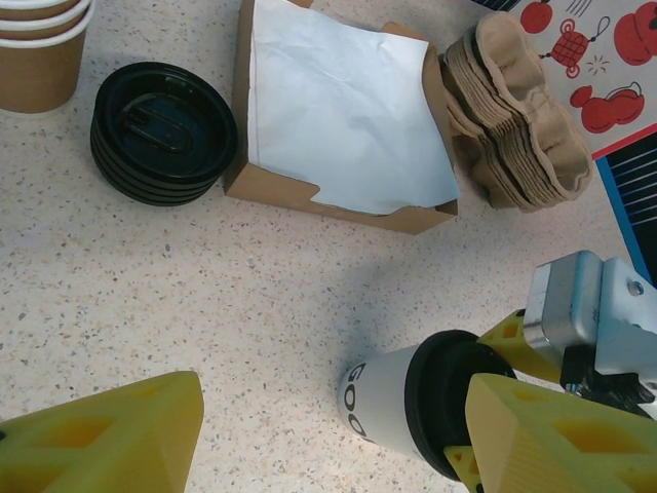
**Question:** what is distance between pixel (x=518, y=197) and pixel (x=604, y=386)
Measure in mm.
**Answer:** 350

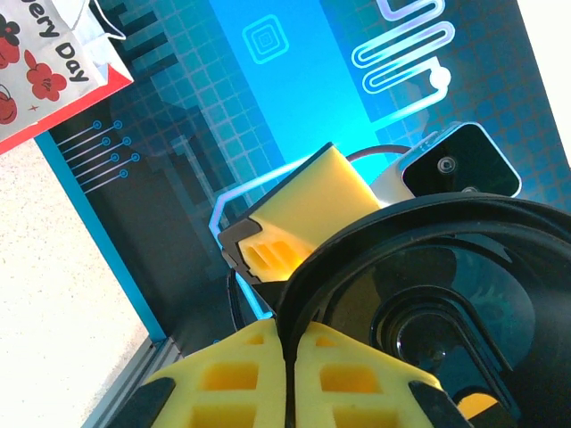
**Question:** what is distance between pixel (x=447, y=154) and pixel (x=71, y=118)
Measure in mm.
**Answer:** 765

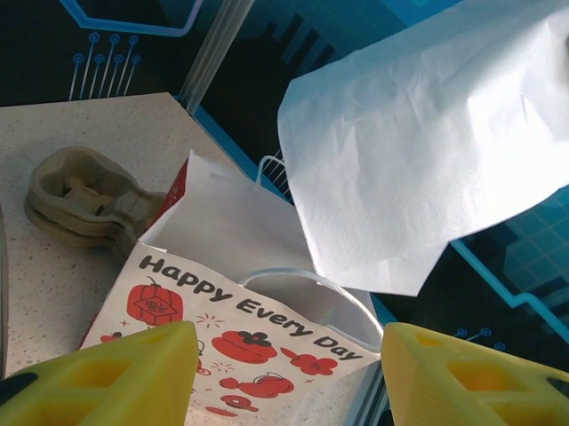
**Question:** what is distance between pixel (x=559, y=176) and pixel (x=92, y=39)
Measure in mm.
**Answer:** 636

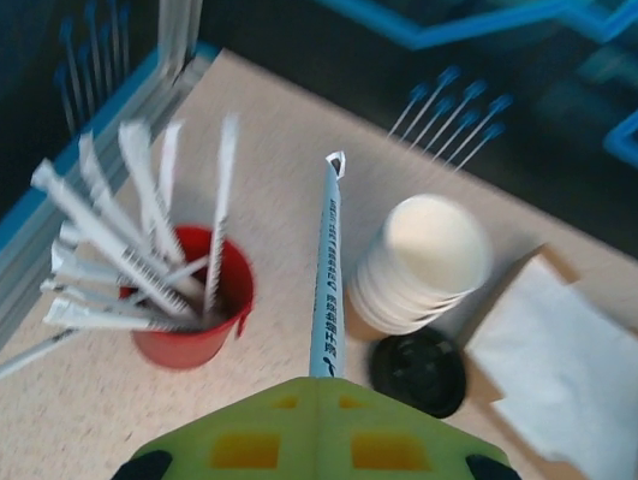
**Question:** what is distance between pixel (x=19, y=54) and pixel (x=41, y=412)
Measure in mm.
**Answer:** 294

